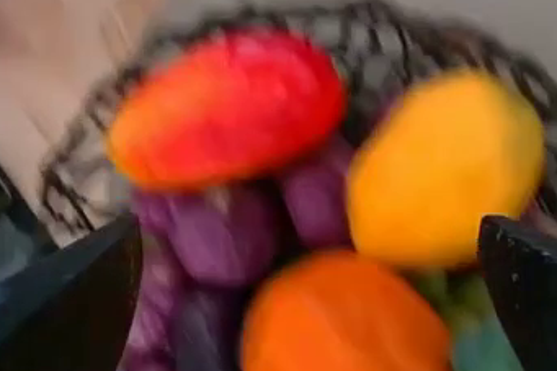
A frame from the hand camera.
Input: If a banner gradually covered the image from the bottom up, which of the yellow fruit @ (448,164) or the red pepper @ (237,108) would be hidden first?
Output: the yellow fruit
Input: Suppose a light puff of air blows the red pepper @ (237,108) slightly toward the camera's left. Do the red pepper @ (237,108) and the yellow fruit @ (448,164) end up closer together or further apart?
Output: further apart
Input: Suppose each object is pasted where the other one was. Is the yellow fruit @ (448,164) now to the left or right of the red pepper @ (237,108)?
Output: left
